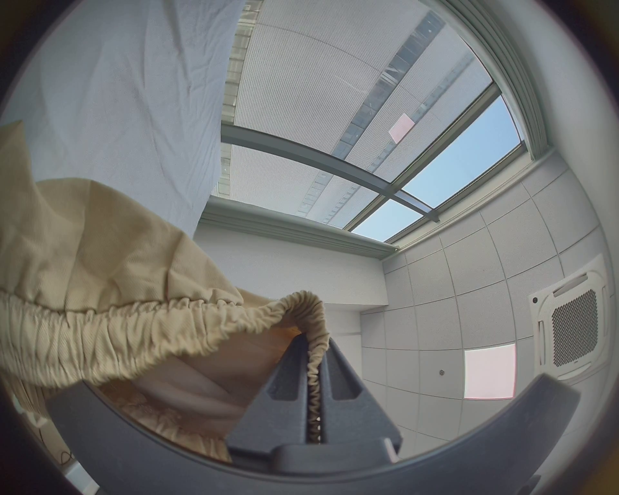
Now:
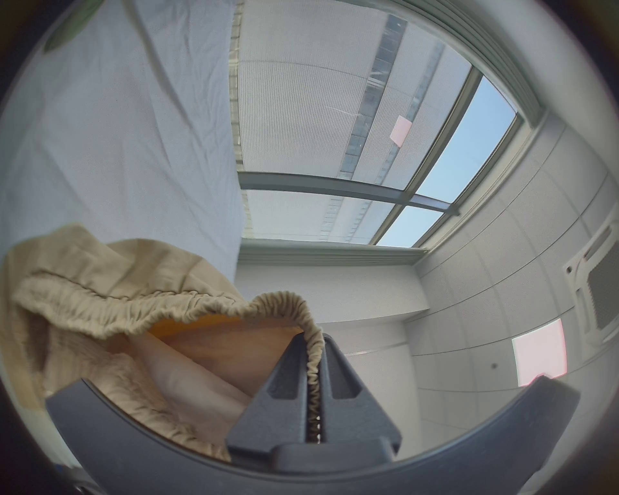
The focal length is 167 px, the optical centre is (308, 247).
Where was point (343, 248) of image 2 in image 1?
[316, 228]
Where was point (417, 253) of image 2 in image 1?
[388, 249]
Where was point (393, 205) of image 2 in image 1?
[377, 195]
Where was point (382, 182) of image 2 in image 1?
[373, 171]
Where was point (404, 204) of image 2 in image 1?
[388, 196]
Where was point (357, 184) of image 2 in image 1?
[349, 166]
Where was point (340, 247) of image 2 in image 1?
[314, 226]
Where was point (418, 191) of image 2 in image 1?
[404, 188]
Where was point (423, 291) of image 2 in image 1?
[385, 287]
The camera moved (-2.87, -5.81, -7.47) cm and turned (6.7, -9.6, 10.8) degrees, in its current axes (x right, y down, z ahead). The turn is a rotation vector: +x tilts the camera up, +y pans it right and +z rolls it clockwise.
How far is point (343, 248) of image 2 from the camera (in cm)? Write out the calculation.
In image 1: (316, 228)
Lens distortion: small
With the camera's turn undone = (316, 228) rotated by (-6.7, 9.6, -10.8) degrees = (342, 244)
Disparity in y = 244 - 248 = -4 px, too small to triangulate
Estimated depth ~ 196.1 cm
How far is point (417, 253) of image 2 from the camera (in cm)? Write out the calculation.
In image 1: (388, 249)
Lens distortion: too large to triangulate
Estimated depth ~ 221.9 cm
